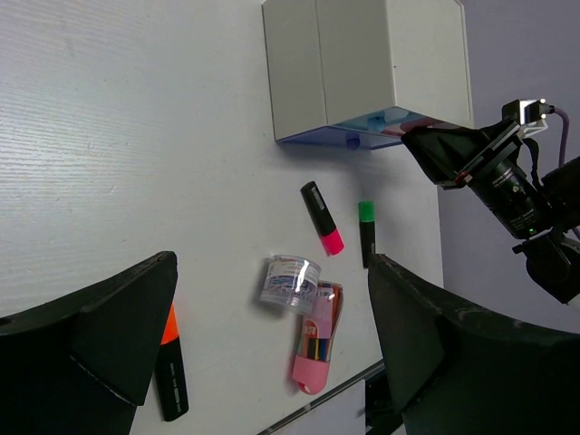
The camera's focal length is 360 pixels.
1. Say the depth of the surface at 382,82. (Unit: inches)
The camera is 13.0 inches from the surface at 382,82.
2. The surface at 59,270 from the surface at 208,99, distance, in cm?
Just about 21.6 centimeters.
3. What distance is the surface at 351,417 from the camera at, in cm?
Maybe 51.5 centimeters.
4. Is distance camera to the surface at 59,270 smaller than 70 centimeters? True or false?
True.
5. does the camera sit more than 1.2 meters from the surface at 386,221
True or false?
False.
